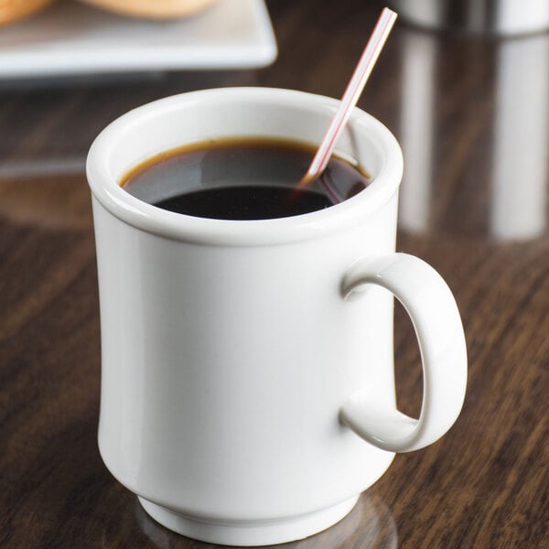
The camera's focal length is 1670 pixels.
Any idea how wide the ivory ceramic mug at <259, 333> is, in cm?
9.4 cm
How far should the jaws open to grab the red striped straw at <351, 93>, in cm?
0.4 cm
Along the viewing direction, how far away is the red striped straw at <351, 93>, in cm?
45.8 cm
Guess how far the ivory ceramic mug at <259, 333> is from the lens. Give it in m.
0.432 m
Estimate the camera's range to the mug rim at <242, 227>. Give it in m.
0.418 m
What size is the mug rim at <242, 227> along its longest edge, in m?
0.080 m
